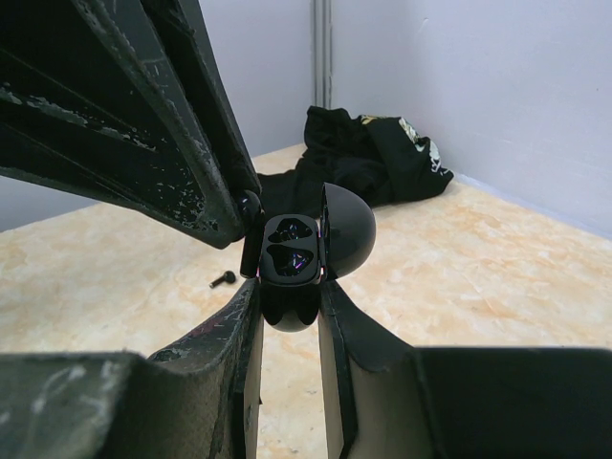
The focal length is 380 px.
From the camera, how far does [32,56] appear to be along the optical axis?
75 millimetres

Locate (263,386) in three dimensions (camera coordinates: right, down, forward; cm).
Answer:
(-3.9, 14.1, 34.2)

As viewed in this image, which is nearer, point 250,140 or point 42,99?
point 42,99

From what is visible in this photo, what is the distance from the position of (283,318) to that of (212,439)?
6.1 centimetres

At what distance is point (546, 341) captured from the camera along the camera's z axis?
1.229 ft

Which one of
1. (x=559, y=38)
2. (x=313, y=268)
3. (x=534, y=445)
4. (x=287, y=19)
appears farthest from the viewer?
(x=287, y=19)

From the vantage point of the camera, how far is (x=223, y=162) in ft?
0.366

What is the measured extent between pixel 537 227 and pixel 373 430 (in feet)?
1.968

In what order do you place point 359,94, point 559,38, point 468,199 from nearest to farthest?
point 559,38 < point 468,199 < point 359,94

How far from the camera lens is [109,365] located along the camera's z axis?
0.034 metres

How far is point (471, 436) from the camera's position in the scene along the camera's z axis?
0.029 m

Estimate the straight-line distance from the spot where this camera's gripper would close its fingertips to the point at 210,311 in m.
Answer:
0.303

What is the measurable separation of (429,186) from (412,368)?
623mm

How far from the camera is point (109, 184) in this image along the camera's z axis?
0.324 ft

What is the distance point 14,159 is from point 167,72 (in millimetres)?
45

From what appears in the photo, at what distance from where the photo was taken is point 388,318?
1.338 feet

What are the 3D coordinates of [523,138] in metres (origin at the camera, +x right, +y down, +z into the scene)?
(0.342, -0.148, 0.583)

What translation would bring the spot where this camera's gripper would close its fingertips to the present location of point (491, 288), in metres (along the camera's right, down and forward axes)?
(0.224, 0.046, 0.295)

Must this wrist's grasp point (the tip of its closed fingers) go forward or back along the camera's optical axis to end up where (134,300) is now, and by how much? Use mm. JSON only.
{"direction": "forward", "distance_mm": 293}

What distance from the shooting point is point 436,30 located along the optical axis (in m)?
0.639

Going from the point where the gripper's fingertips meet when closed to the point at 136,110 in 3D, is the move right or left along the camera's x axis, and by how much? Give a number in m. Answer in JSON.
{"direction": "left", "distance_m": 0.034}

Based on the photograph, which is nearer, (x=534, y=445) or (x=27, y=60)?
(x=534, y=445)

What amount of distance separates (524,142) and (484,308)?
0.316 m

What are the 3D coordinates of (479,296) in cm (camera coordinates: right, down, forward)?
(20.1, 7.5, 43.2)

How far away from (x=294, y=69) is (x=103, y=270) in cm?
59.6

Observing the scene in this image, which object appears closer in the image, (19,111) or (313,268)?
(19,111)

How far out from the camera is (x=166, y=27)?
0.287 feet
